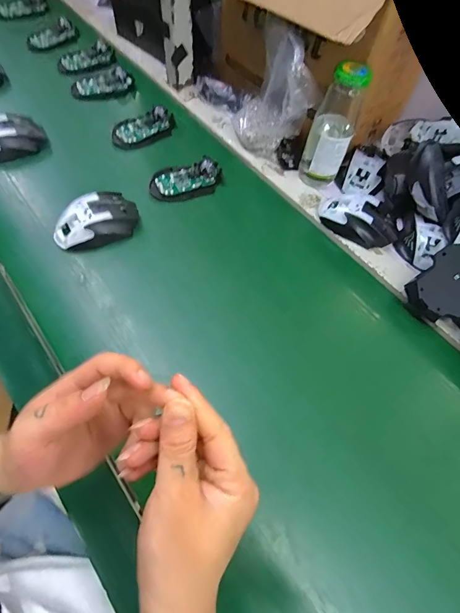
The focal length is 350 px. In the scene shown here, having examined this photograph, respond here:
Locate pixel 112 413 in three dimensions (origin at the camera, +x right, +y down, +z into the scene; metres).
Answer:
(-0.087, 0.079, 0.259)

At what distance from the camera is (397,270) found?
49.0 centimetres

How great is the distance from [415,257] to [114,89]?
2.040ft

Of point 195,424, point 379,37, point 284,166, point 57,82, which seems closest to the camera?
point 195,424

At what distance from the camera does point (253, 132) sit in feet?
1.888

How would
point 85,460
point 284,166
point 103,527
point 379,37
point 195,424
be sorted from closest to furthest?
point 195,424 → point 85,460 → point 103,527 → point 379,37 → point 284,166

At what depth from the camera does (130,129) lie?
1.974ft

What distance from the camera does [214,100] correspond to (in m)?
0.656

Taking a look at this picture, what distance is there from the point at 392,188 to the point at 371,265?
12.1 centimetres

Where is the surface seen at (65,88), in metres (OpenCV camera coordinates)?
(-0.316, -0.418, 0.668)

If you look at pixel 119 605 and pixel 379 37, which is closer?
pixel 119 605

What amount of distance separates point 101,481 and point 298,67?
21.79 inches

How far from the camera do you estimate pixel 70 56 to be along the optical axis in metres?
0.712

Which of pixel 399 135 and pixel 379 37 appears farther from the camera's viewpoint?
pixel 399 135

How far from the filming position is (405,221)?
0.533m

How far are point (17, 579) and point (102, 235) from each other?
15.62 inches

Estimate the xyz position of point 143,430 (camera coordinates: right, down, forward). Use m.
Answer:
(-0.053, 0.076, 0.214)

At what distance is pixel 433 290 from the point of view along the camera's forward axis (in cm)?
43.7

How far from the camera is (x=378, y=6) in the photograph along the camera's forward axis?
38.6 centimetres

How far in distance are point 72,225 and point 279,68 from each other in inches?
14.11

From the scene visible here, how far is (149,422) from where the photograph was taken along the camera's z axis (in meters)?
0.217

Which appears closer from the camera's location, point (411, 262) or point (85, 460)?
point (85, 460)

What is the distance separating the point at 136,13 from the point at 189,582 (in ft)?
2.953
